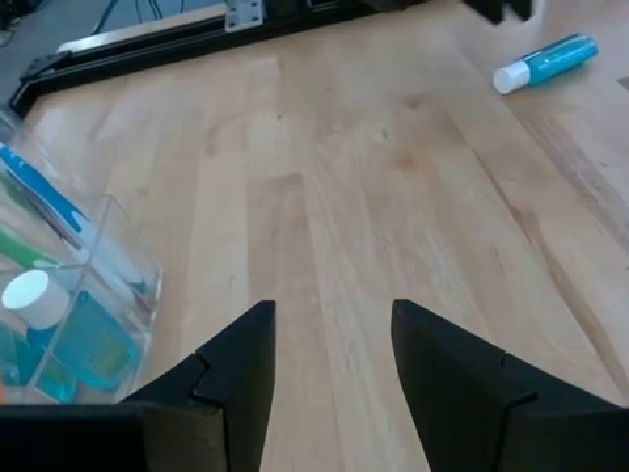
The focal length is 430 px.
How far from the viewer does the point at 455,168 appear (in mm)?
332

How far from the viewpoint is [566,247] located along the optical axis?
0.268m

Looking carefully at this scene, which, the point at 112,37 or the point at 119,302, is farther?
the point at 112,37

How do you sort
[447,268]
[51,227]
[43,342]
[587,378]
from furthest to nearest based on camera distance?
[447,268]
[51,227]
[587,378]
[43,342]

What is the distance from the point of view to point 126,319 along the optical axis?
0.826 feet

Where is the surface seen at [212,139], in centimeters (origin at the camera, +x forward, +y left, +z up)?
(41.5, 10.1, 9.5)

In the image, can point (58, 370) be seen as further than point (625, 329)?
No

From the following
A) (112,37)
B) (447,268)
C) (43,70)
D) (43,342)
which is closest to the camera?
(43,342)

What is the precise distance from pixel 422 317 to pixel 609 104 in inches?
13.97

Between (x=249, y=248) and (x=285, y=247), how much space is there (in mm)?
27

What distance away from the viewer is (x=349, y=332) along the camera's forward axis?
0.254 metres

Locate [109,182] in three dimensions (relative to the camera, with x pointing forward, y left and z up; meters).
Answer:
(0.396, 0.197, 0.051)

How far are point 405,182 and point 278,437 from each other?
8.00 inches

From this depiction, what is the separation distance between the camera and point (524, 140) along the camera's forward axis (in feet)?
1.110

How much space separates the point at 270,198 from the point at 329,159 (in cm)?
6.3

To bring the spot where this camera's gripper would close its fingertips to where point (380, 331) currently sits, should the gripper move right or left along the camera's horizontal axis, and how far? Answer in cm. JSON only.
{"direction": "right", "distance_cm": 3.4}

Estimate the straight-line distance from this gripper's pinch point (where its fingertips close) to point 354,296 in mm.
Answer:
163

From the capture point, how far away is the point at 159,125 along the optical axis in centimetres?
45.1

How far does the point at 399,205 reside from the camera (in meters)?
0.316

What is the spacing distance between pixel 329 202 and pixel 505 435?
0.903ft

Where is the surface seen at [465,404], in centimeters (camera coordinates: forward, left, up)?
(7.0, -2.5, -2.8)

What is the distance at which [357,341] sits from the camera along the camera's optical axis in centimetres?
24.9

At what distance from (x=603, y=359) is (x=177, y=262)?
270 mm

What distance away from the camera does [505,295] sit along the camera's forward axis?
253 mm

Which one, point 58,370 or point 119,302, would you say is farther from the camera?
point 119,302

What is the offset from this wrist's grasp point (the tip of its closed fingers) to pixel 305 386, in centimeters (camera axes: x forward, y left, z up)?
(12.6, 0.9, -6.4)

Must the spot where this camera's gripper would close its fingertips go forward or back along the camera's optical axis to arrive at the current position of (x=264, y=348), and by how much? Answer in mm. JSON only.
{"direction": "back", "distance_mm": 28}
